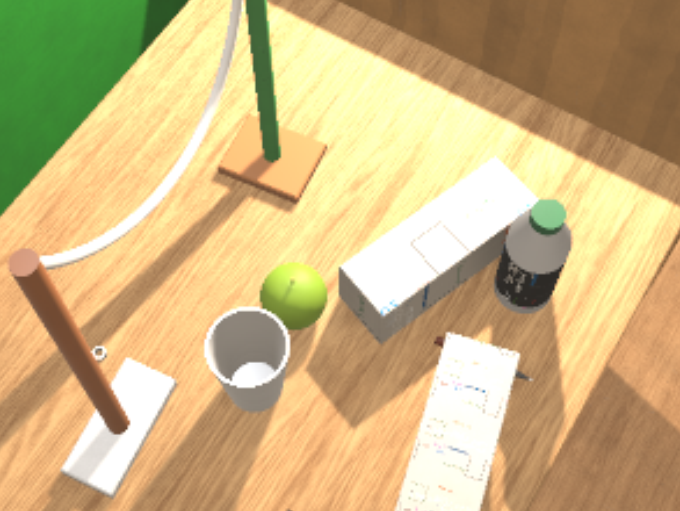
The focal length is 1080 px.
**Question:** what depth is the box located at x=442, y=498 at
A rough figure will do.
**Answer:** 81 centimeters

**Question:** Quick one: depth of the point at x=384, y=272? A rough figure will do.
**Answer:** 101 centimeters

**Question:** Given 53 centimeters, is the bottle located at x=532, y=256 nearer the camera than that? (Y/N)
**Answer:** N

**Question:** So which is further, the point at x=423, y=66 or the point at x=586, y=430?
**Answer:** the point at x=586, y=430

